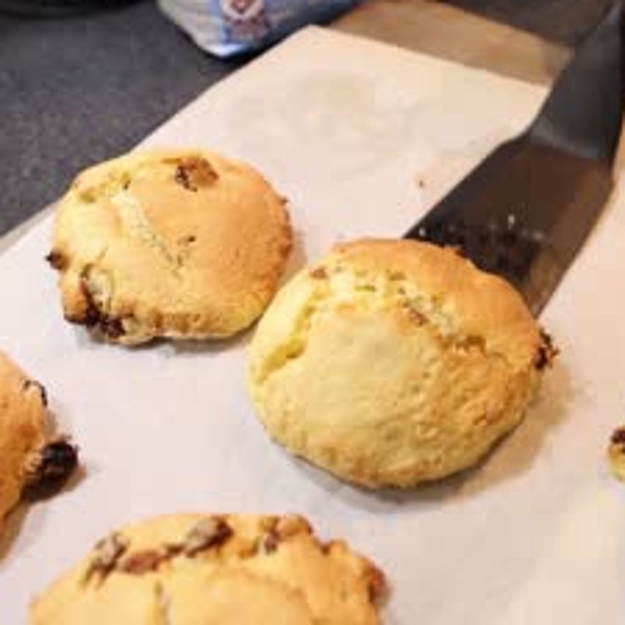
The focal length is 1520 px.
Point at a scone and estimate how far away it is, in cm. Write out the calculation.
Location: (395, 362)
Edges: (251, 376), (551, 348)
Apparent size = sqrt((551 - 251)^2 + (376 - 348)^2) = 301 px
True size ≈ 8.2 cm
Depth = focal length * true size / apparent size = 1520 * 8.2 / 301 = 41.4 cm
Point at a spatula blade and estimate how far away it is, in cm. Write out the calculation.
Location: (520, 215)
Edges: (409, 237), (612, 184)
Apparent size = sqrt((612 - 409)^2 + (237 - 184)^2) = 210 px
True size ≈ 6.5 cm
Depth = focal length * true size / apparent size = 1520 * 6.5 / 210 = 47.0 cm
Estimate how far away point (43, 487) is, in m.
0.408
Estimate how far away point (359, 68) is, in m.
0.542
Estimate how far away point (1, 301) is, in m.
0.454
